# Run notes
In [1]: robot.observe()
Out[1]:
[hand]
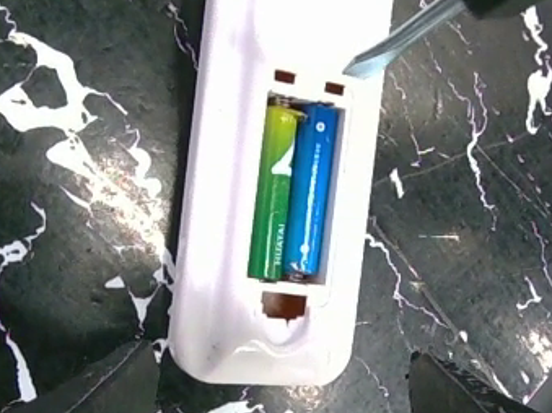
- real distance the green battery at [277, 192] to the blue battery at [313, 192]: 10 mm.
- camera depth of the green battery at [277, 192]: 159 mm.
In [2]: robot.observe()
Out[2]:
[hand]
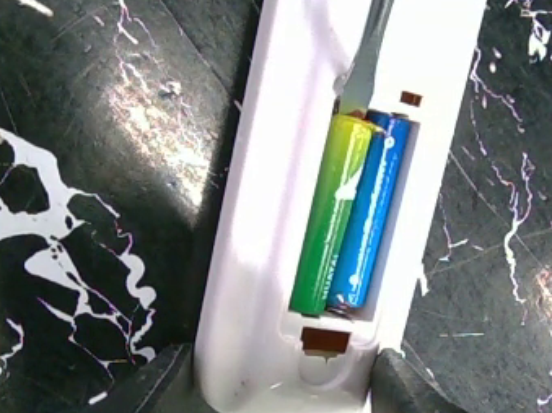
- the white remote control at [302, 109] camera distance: 132 mm.
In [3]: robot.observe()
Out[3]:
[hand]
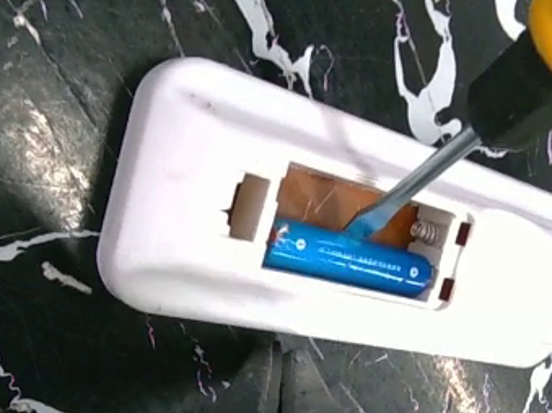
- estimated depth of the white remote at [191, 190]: 119 mm.
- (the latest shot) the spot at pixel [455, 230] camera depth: 144 mm.
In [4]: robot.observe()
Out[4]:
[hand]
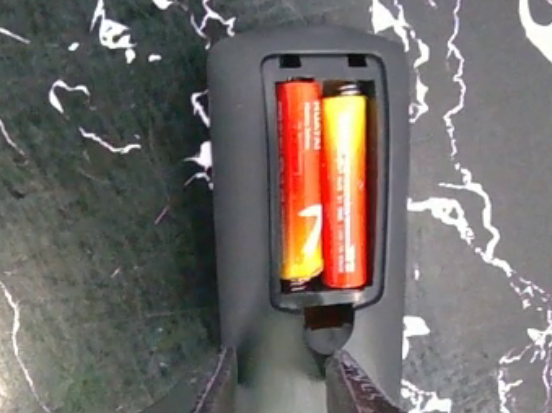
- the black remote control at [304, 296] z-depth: 144 mm.
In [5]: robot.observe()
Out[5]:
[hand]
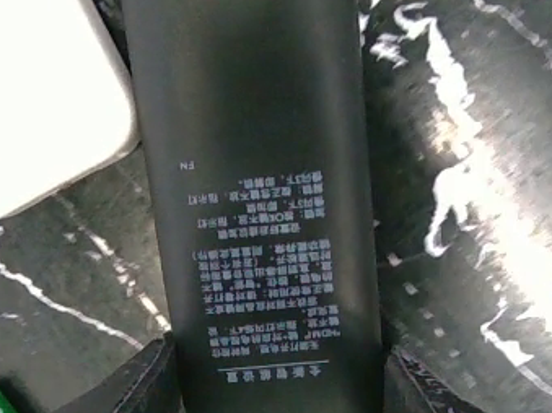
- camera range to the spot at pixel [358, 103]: 128 mm.
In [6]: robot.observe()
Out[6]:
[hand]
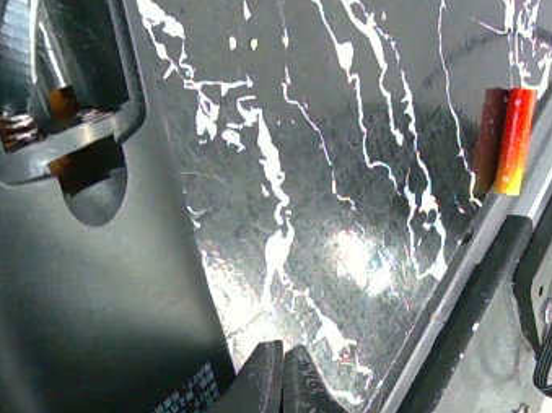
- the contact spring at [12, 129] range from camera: 90 mm.
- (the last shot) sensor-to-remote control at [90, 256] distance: 100 mm.
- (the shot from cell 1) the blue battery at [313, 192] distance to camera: 162 mm.
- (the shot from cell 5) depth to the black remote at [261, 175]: 127 mm.
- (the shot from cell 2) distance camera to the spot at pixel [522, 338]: 184 mm.
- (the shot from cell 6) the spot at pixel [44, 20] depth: 95 mm.
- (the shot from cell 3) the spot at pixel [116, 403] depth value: 134 mm.
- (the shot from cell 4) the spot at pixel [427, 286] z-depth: 172 mm.
